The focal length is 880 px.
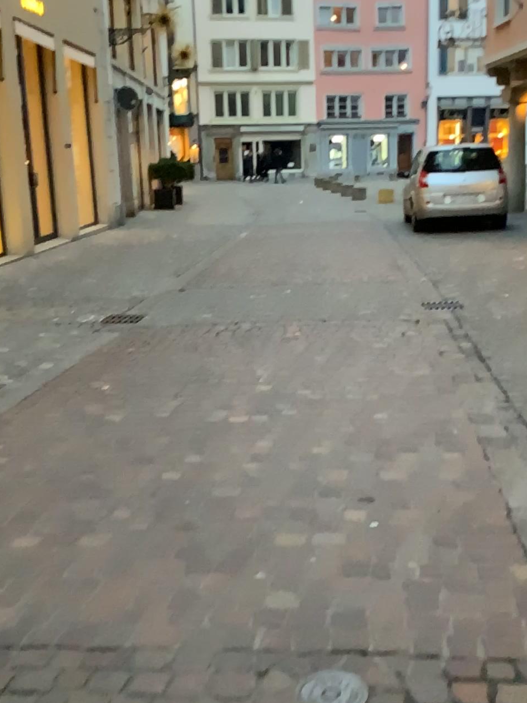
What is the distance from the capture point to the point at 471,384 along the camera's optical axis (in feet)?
15.9

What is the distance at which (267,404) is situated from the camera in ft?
15.2

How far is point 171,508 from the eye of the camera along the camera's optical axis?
3372mm

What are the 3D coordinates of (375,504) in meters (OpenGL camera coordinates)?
(0.43, -0.58, -3.33)

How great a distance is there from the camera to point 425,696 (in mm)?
2136

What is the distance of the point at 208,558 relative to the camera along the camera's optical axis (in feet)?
9.62

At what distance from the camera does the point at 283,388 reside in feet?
16.1

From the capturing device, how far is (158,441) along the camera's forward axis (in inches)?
164

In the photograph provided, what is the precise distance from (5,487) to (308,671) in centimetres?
189

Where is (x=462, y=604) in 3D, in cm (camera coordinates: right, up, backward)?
(59, -75, -257)

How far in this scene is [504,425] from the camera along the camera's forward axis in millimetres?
4176

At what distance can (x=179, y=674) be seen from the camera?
227 cm

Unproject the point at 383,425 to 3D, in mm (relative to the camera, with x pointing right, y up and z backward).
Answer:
(583, -361, -4242)

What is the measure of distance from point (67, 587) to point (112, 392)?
2301 millimetres
